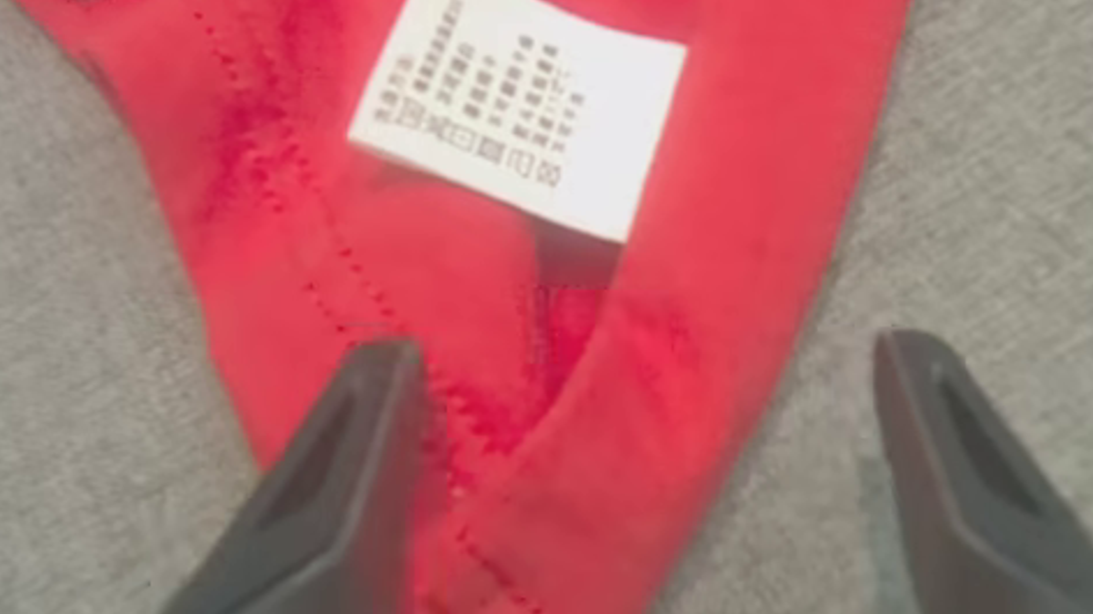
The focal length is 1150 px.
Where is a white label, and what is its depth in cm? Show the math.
Location: (519, 98)
Edges: (388, 40), (656, 144)
Span in pixels = √((656 − 388)² + (144 − 40)²) = 287 px
Actual span ≈ 3.3 cm
Depth = focal length × actual span ÷ span in pixels = 1150 × 3.3 ÷ 287 = 13.2 cm
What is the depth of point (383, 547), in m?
0.09
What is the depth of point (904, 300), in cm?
12.8
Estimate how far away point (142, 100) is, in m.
0.14
